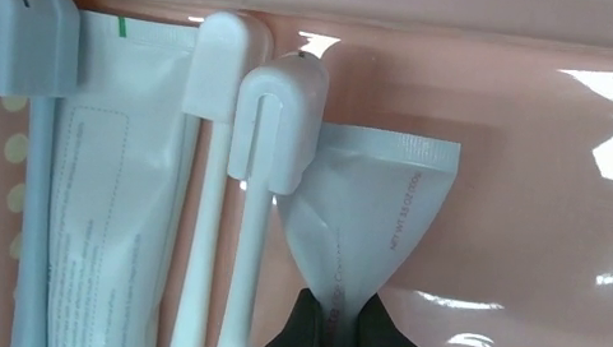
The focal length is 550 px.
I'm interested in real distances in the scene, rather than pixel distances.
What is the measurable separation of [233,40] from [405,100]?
0.05 m

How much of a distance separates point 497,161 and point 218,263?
88 mm

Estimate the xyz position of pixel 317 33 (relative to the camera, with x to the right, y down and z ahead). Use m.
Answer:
(0.003, -0.037, 0.146)

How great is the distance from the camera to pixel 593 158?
135mm

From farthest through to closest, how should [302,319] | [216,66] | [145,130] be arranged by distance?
[145,130] > [216,66] > [302,319]

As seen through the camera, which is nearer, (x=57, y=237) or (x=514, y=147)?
(x=514, y=147)

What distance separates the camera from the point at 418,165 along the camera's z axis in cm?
12.5

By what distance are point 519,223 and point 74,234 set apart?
12.3 centimetres

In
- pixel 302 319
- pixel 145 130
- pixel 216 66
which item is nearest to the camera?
pixel 302 319

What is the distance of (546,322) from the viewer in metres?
0.15

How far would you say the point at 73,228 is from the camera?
16.1cm

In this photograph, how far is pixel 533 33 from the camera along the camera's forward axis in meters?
0.06

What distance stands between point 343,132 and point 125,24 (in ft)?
0.23

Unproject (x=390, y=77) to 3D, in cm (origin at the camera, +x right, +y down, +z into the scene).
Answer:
(2.2, -2.5, 14.4)

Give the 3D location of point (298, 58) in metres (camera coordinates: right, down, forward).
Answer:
(-0.001, -0.025, 0.118)

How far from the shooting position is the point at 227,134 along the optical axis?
154 mm

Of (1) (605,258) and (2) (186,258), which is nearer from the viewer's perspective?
(1) (605,258)

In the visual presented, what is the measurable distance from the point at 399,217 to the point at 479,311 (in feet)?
0.17

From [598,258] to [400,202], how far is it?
0.06 m

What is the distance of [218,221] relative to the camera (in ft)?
0.54

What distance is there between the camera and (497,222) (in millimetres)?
147

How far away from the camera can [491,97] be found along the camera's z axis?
138 millimetres
